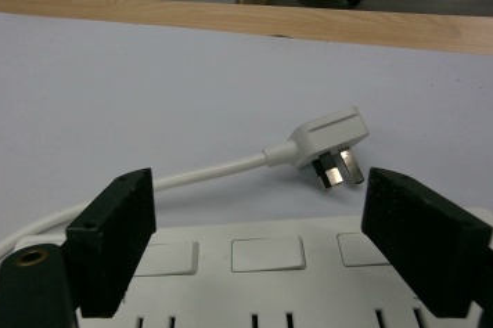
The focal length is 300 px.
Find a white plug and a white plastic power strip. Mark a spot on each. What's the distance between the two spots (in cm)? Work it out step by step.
White plug: at (323, 139), depth ≈ 14.7 cm
White plastic power strip: at (317, 283), depth ≈ 11.4 cm
Gap across the image ≈ 5.9 cm
Depth gap = 14.7 - 11.4 = 3.3 cm
Straight-line distance = √(gap across the image² + depth gap²) = √(5.9² + 3.3²) = 6.8 cm
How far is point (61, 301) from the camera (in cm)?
5.0
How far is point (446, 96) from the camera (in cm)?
19.5
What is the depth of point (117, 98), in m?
0.243
